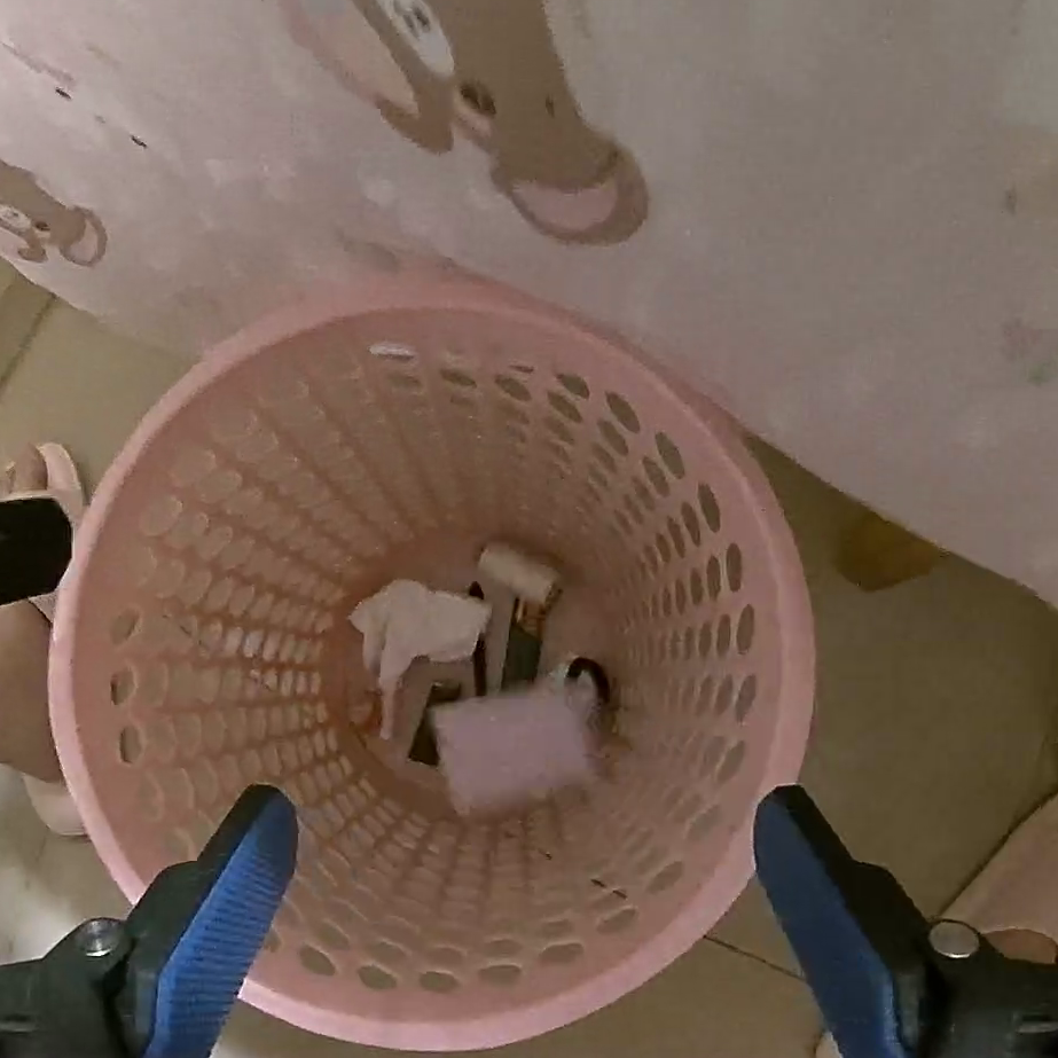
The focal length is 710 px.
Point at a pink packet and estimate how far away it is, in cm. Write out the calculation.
Location: (515, 751)
Edges: (440, 763), (592, 733)
Span in pixels = √((592 − 440)² + (763 − 733)²) = 155 px
Actual span ≈ 8.8 cm
Depth = focal length × actual span ÷ span in pixels = 710 × 8.8 ÷ 155 = 40.3 cm
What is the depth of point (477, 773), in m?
0.391
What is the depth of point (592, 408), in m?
0.242
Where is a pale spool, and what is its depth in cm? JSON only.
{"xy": [515, 573], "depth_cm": 40.6}
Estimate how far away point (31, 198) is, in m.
0.196
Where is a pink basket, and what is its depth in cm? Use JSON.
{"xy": [205, 567], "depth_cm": 27.0}
